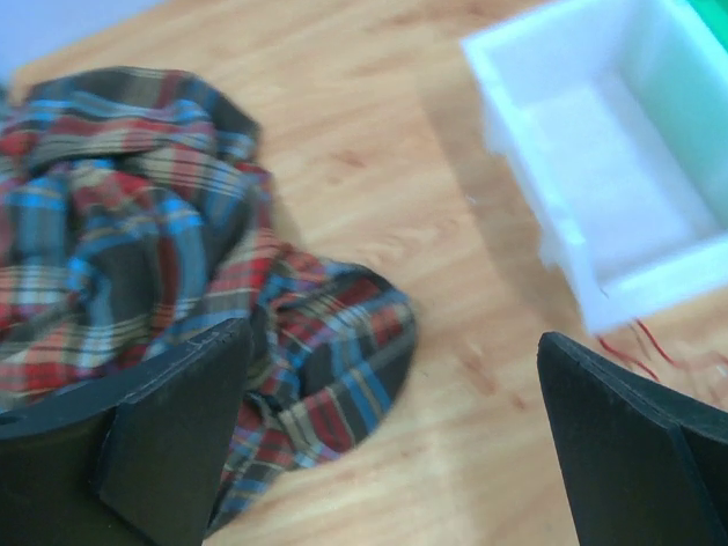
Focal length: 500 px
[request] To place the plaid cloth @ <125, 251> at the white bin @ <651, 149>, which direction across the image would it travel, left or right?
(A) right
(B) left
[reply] (A) right
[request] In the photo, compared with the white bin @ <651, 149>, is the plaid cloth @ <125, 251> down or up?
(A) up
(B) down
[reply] (B) down
